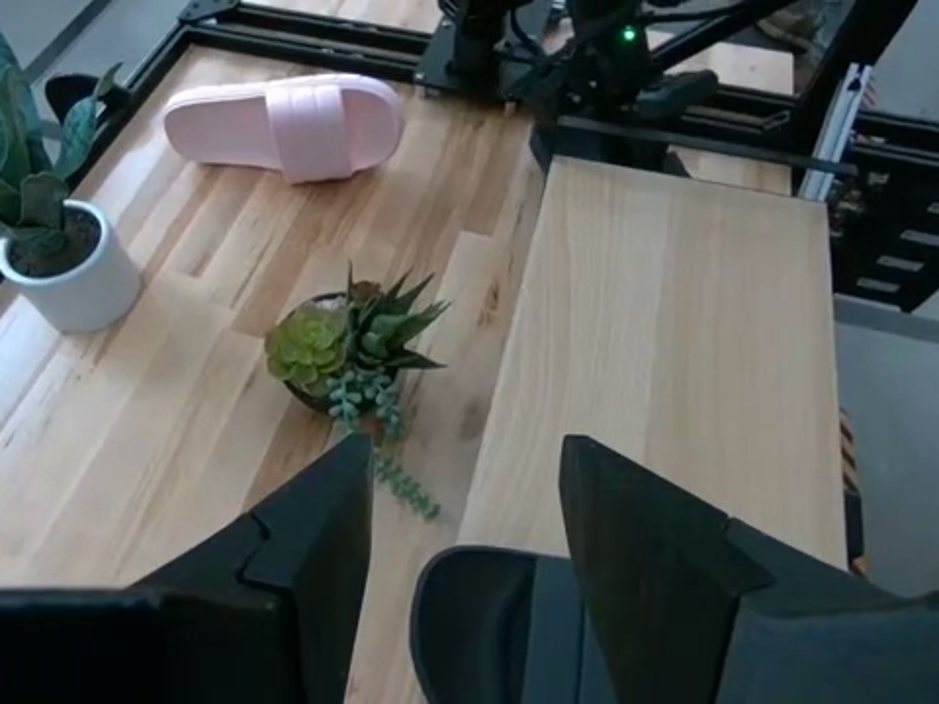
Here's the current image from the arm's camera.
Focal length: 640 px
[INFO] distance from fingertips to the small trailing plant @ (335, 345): 38.3 cm
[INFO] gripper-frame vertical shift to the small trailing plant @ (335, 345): down: 10.1 cm
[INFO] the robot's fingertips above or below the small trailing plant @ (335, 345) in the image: below
